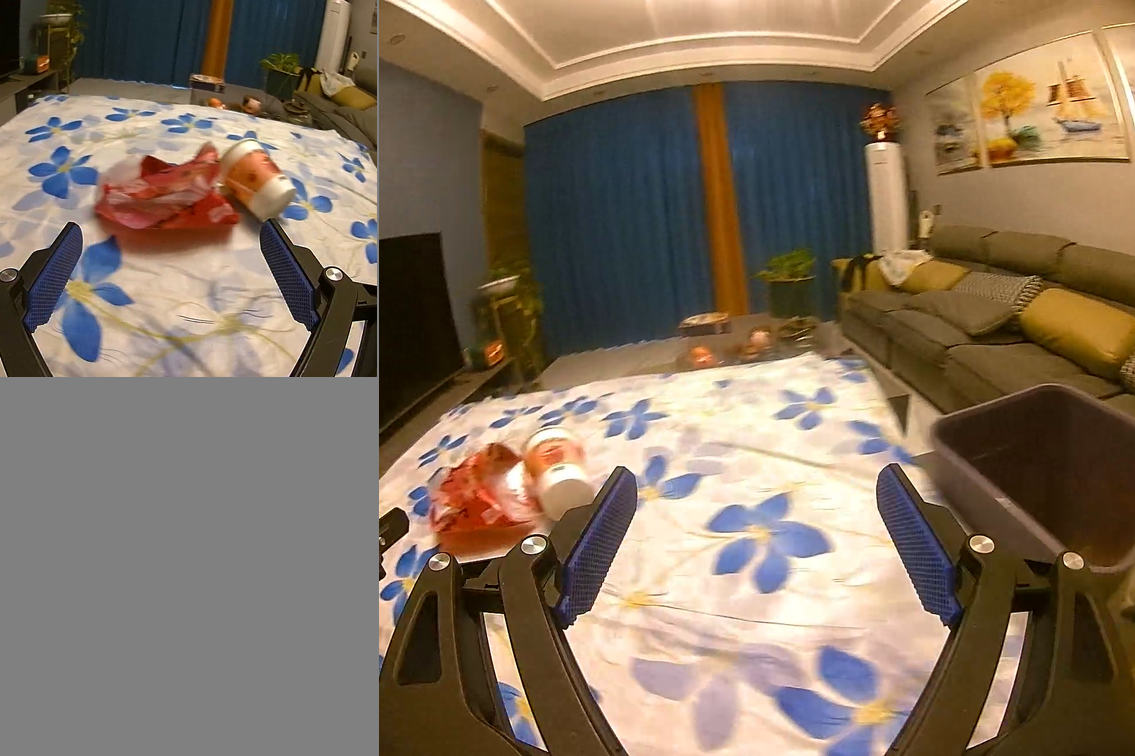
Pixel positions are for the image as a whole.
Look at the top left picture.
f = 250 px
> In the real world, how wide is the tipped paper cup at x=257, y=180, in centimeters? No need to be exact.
I'd say 6 centimeters.
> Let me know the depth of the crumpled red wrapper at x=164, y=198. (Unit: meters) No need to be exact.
Around 0.22 meters.
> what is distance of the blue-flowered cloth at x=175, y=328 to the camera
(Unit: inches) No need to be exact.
6 inches from the camera.
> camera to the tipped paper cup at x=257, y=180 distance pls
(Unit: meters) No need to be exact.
Maybe 0.25 meters.
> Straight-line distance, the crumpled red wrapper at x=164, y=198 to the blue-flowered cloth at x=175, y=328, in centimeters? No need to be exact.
Just about 11 centimeters.
